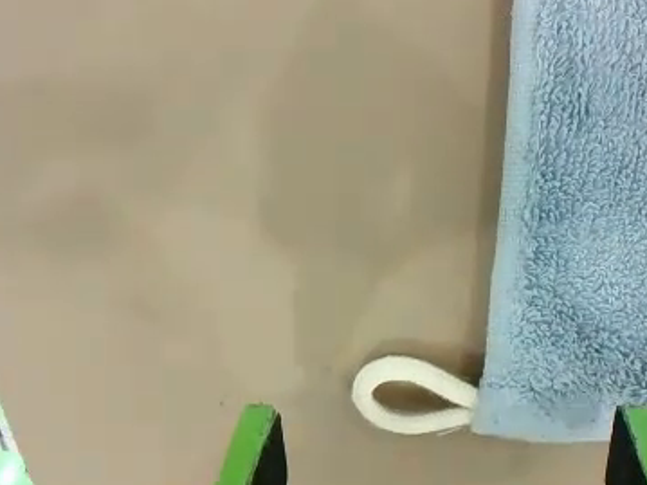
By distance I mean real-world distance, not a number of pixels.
**What's the straight distance from the spot at (273,206) over to the spot at (485,101)?**
Approximately 5.3cm.

**What's the straight distance from the spot at (359,356) over to the spot at (199,442)?**
Approximately 6.0cm.

**What's the straight distance from the spot at (530,285) over to the spot at (341,2)?**
Approximately 7.6cm.

**Along the viewing direction, how far away is the spot at (341,2)?**
Approximately 13.0cm.

